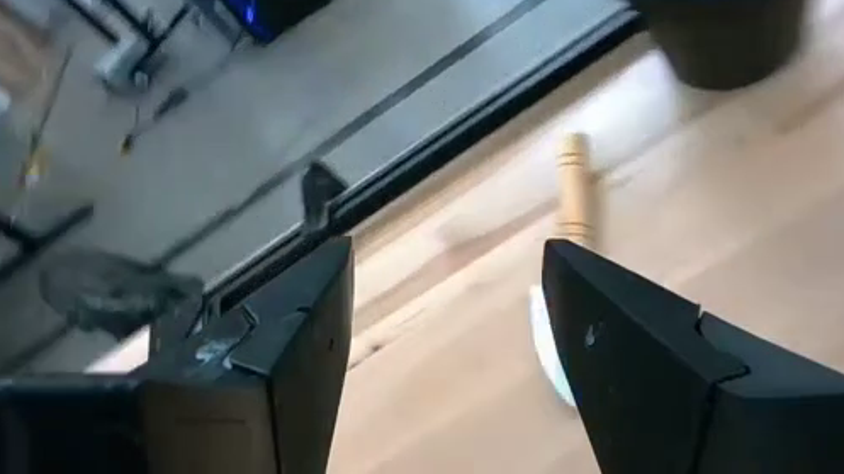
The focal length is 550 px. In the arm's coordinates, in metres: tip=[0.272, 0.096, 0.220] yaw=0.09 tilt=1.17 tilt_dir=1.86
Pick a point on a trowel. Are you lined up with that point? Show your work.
Trowel: pixel (574, 192)
Going straight down, the gripper lands: below the image
Error right in the image: about 0.021 m
Error up in the image: about 0.190 m
Image right, in the arm's axes = (cos(yaw), sin(yaw)) = (cos(0.09), sin(0.09)) = (0.996, 0.090)
Image up, in the arm's axes = (-sin(yaw), cos(yaw)) = (-0.090, 0.996)
Move = error right * image right + error up * image up = 0.021 * (0.996, 0.090) + 0.190 * (-0.090, 0.996) = (0.004, 0.191) m
Target = tip + move = (0.272, 0.096) + (0.004, 0.191) = (0.276, 0.287) m
Distance to move = sqrt(0.004^2 + 0.191^2) = 0.191 m
Lined up (within 0.02 m)? 0.191 >= 0.02, so no
